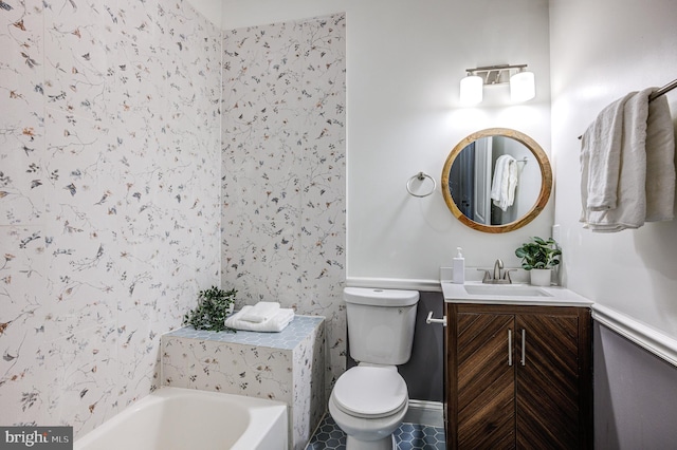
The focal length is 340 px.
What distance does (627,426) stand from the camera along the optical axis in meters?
1.24

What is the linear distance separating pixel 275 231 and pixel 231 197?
1.38 feet

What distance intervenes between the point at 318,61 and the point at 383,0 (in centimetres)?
56

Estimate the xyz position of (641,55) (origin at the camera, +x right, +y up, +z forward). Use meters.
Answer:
(1.06, 0.59, 1.19)

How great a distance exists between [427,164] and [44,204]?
193cm

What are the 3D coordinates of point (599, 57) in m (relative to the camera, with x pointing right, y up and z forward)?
(1.14, 0.73, 1.49)

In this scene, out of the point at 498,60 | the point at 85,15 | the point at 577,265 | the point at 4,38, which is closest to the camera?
the point at 4,38

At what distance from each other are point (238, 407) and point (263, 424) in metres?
0.22

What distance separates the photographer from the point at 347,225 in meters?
2.27

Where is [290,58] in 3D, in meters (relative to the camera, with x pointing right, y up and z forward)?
(-0.33, 1.14, 2.32)

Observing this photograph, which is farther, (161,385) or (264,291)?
(264,291)

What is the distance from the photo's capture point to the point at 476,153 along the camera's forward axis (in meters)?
2.10

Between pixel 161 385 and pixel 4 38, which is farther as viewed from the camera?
pixel 161 385

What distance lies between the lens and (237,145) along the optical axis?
2410mm

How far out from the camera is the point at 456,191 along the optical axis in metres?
2.12

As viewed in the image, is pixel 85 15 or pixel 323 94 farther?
pixel 323 94

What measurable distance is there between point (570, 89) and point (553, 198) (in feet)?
1.99

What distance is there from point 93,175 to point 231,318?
1053mm

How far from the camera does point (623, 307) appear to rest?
51.4 inches

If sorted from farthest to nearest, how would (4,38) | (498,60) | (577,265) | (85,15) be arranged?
(498,60), (577,265), (85,15), (4,38)

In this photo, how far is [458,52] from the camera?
2.12 meters

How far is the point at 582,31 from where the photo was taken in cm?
163

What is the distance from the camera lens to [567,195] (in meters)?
1.85
